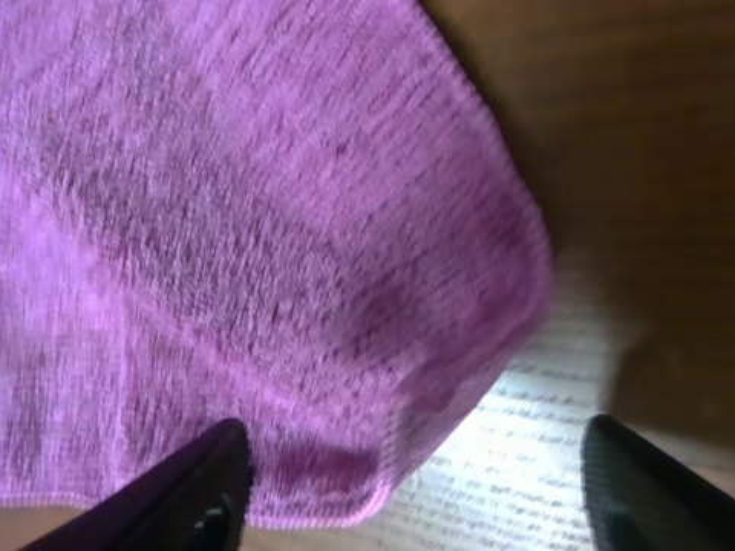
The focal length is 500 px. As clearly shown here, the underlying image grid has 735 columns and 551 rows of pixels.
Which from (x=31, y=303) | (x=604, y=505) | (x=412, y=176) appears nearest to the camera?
(x=604, y=505)

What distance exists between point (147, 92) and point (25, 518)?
22.1cm

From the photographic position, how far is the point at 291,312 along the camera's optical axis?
119 mm

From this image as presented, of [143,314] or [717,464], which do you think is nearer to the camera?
[717,464]

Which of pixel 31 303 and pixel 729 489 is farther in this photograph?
pixel 31 303

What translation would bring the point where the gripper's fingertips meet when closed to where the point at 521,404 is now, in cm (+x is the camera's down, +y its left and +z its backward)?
(-0.6, -2.6, -1.4)

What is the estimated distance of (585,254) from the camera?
9.5 centimetres

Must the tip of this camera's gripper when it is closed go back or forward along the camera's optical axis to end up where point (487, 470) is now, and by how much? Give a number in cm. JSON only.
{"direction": "forward", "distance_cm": 2.2}

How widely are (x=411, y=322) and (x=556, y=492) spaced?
51 millimetres

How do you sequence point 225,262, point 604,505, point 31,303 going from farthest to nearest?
point 31,303 > point 225,262 > point 604,505

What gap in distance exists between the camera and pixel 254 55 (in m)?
0.117

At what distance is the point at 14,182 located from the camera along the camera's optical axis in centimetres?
16.0

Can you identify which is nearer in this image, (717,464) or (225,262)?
(717,464)

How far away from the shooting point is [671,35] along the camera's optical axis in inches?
3.14

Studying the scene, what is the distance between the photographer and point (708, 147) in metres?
0.081

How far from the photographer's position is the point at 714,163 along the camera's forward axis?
81 mm

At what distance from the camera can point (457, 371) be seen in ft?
0.343

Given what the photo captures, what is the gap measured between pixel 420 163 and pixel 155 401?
0.338ft

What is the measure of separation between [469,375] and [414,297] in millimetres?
21

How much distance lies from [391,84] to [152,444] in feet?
0.392

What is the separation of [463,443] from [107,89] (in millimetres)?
127

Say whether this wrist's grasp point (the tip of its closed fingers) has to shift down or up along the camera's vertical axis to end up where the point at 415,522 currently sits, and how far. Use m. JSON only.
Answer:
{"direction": "down", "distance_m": 0.031}

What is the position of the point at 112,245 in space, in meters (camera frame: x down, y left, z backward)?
(-0.008, 0.067, -0.137)

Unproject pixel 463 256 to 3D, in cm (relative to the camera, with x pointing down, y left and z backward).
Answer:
(-0.4, -2.0, -10.2)

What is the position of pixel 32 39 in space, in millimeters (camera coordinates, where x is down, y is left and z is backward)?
(-65, 91, -143)

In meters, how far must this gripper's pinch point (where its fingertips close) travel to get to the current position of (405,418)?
0.016

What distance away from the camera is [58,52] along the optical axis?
0.139 meters
